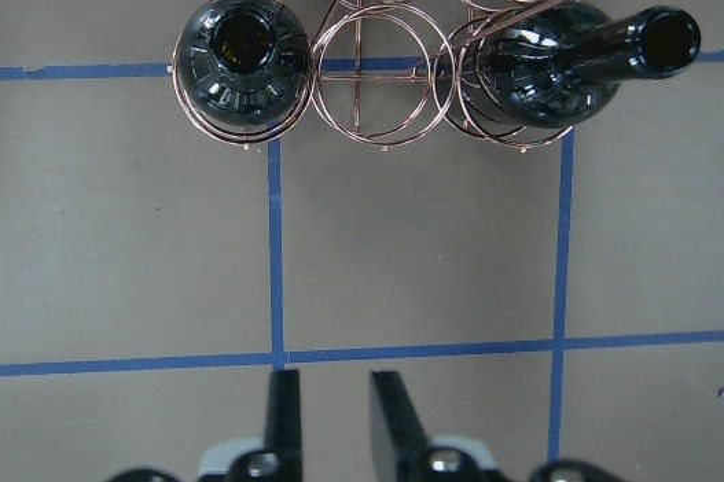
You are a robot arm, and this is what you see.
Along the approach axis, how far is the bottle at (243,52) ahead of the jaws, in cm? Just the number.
9.2
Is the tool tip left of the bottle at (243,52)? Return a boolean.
false
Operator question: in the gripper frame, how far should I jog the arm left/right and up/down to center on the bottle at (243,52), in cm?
2.9 left, then 9.8 up
